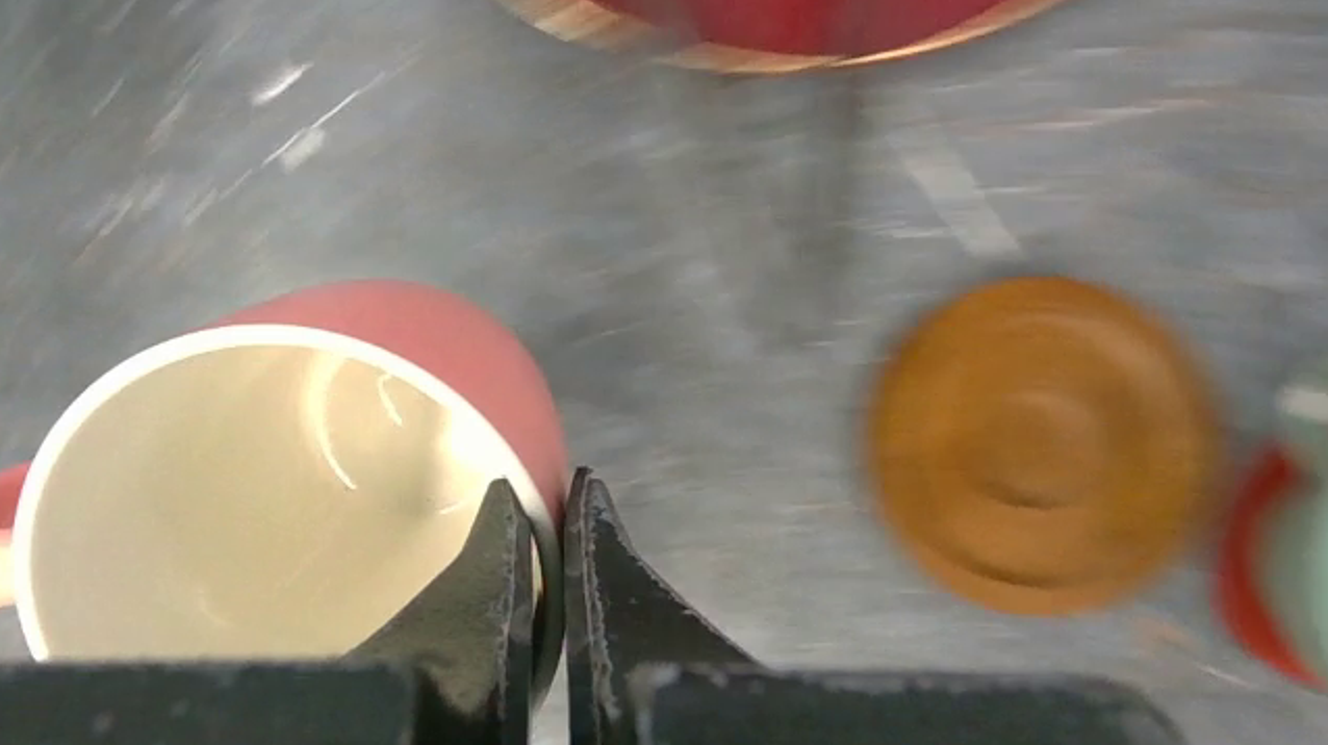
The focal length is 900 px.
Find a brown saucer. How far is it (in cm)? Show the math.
Position in the image: (1043, 433)
Edges: (921, 323), (1162, 564)
Apparent size = √((1162 - 921)² + (564 - 323)²) = 341 px
True size ≈ 11.0 cm
Distance from the camera = focal length × true size / apparent size = 900 × 11.0 / 341 = 29.0 cm
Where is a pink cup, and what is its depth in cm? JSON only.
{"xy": [234, 512], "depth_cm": 17.1}
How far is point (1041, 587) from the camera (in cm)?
29.3
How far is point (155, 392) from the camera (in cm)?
13.7
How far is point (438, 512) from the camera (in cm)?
20.5
